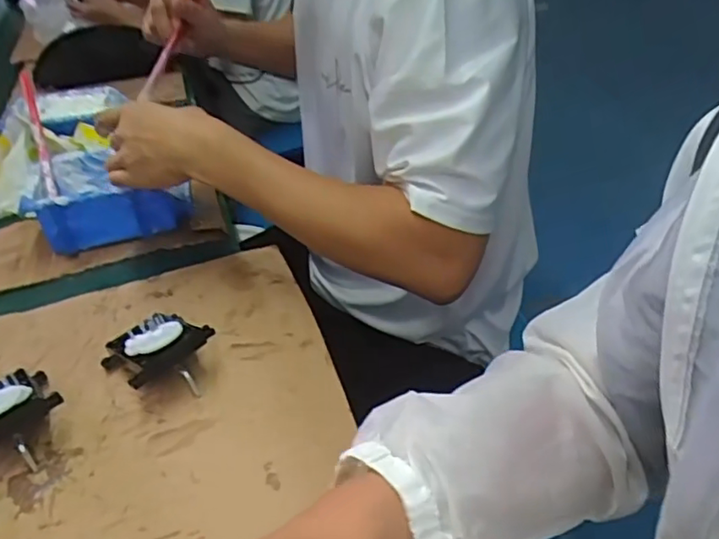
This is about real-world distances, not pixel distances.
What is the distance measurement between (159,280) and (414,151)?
347 mm

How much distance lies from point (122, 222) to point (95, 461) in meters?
0.34

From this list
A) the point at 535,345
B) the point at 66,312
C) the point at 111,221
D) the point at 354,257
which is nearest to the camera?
the point at 535,345

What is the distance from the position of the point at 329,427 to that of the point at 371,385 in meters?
0.36

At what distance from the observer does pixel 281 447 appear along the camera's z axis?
487 millimetres

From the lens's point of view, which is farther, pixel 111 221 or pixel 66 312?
pixel 111 221

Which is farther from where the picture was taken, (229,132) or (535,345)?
(229,132)

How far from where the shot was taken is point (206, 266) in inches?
27.31

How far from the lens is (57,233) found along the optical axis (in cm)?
73.1

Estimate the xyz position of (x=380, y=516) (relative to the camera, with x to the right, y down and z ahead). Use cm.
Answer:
(0.9, 10.9, 26.6)

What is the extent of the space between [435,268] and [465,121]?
12.5cm

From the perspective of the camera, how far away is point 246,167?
55.4 cm

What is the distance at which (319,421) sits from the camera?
19.93 inches

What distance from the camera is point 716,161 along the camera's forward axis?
0.27 meters

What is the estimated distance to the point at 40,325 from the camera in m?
0.65

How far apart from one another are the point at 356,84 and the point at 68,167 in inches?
17.79

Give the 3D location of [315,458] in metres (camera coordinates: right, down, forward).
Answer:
(-0.035, 0.149, 0.477)

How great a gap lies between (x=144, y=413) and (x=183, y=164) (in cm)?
23.2

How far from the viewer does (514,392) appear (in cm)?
33.5

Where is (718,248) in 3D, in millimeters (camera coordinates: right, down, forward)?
(163, -9, 272)

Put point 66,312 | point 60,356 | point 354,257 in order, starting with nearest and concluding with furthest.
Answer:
point 354,257, point 60,356, point 66,312

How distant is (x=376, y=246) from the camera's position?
0.53m
